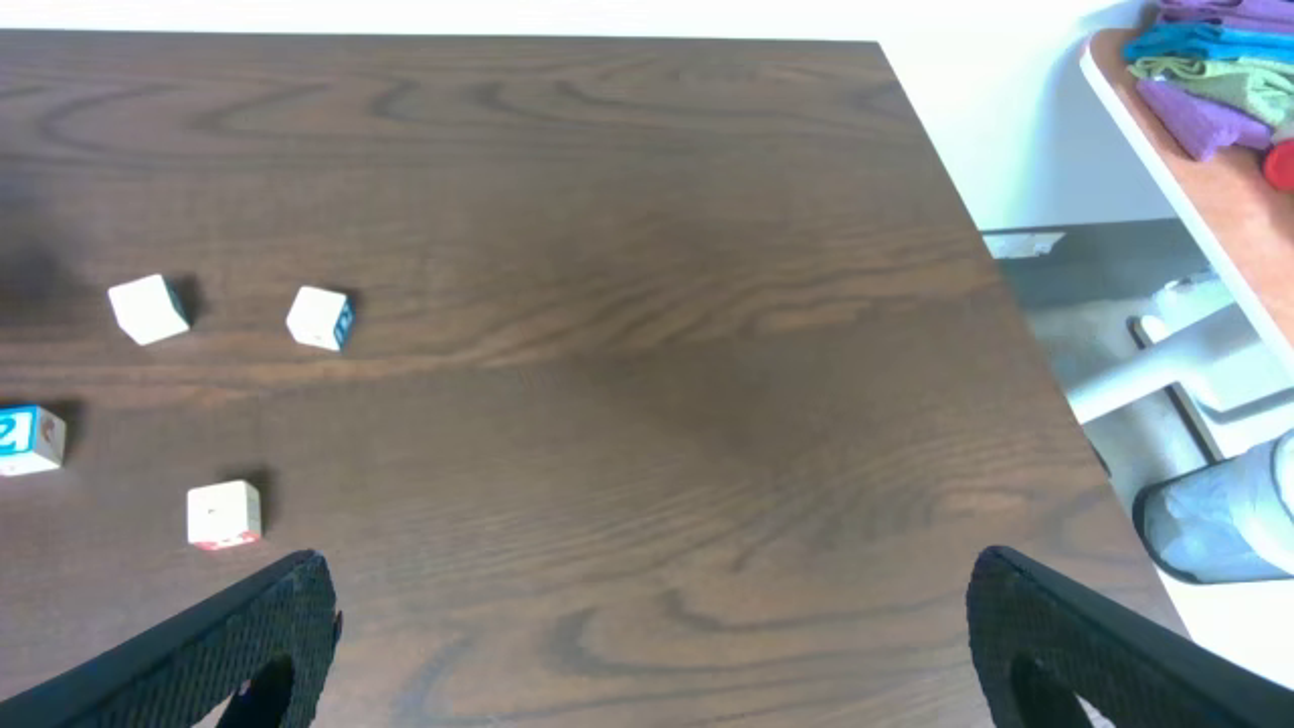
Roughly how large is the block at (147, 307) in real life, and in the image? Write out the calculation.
Physical size ≈ 4.0 cm
Edge pixels: (138, 280), (158, 340)
Size in pixels = sqrt((158 - 138)^2 + (340 - 280)^2) = 63 px
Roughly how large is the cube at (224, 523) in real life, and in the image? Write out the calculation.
Physical size ≈ 3.6 cm
Edge pixels: (221, 483), (226, 546)
Size in pixels = sqrt((226 - 221)^2 + (546 - 483)^2) = 63 px
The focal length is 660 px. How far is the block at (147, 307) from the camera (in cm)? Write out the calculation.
Distance from the camera = focal length * physical size / size in pixels = 660 * 4.0 / 63 = 41.9 cm
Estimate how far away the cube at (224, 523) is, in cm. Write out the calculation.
Distance from the camera = focal length * physical size / size in pixels = 660 * 3.6 / 63 = 37.7 cm
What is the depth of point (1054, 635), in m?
0.072
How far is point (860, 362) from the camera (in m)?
0.550
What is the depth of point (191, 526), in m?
0.371
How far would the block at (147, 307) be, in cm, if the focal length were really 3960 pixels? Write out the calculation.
Distance from the camera = focal length * physical size / size in pixels = 3960 * 4.0 / 63 = 251.4 cm
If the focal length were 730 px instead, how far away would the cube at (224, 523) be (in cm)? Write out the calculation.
Distance from the camera = focal length * physical size / size in pixels = 730 * 3.6 / 63 = 41.7 cm
